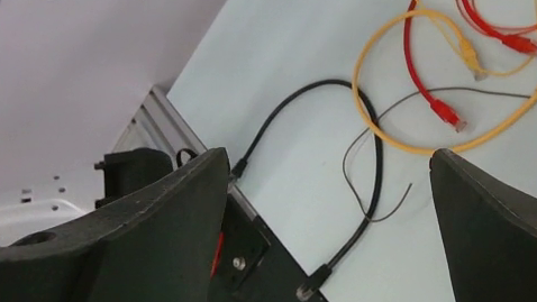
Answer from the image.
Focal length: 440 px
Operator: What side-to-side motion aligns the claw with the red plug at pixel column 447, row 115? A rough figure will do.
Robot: right: 10 centimeters
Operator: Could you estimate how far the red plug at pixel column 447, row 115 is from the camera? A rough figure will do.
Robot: approx. 39 centimeters
